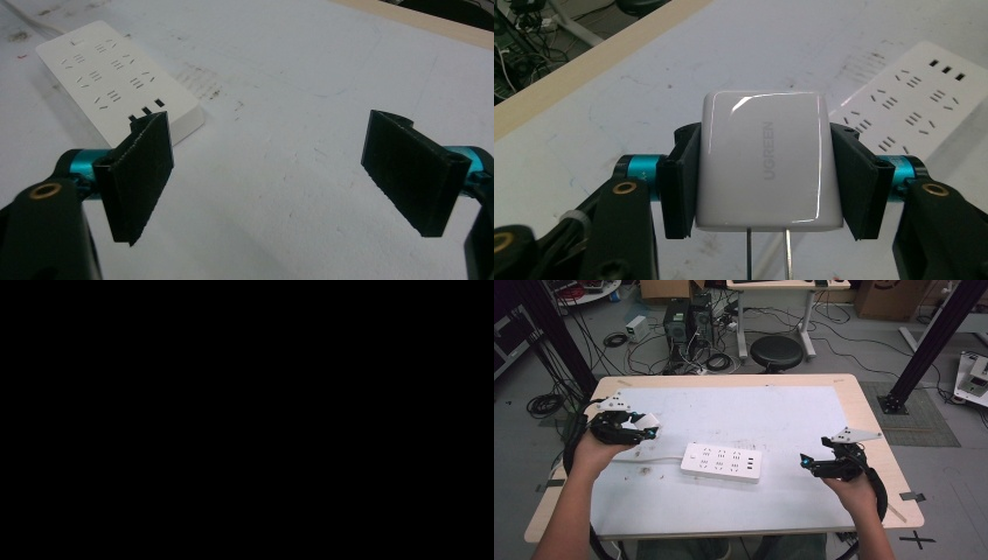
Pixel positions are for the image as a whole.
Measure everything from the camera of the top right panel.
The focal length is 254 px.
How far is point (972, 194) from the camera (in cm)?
22.7
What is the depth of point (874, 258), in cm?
20.4
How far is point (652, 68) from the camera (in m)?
0.34
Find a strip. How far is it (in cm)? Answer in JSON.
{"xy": [914, 102], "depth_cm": 24.7}
